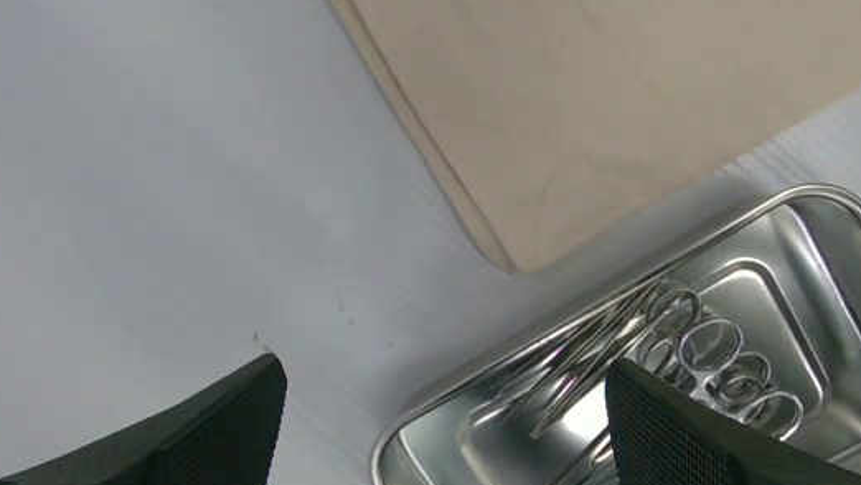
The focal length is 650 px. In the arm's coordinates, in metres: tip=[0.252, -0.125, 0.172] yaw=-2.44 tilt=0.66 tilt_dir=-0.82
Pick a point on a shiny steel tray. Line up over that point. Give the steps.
Shiny steel tray: at (797, 269)
Where the gripper would land: (460, 265)
Offset right in the image ≈ 0.160 m
Offset up in the image ≈ -0.001 m
Image right, in the arm's axes = (cos(yaw), sin(yaw)) = (cos(-2.44), sin(-2.44)) = (-0.764, -0.645)
Image up, in the arm's axes = (-sin(yaw), cos(yaw)) = (0.645, -0.764)
Move = offset right * image right + offset up * image up = 0.160 * (-0.764, -0.645) + (-0.001) * (0.645, -0.764) = (-0.123, -0.102) m
Goal = tip + move = (0.252, -0.125) + (-0.123, -0.102) = (0.129, -0.227) m
Length of the move = sqrt((-0.123)^2 + (-0.102)^2) = 0.160 m
Already lined up (within 0.02 m)? 0.160 >= 0.02, so no
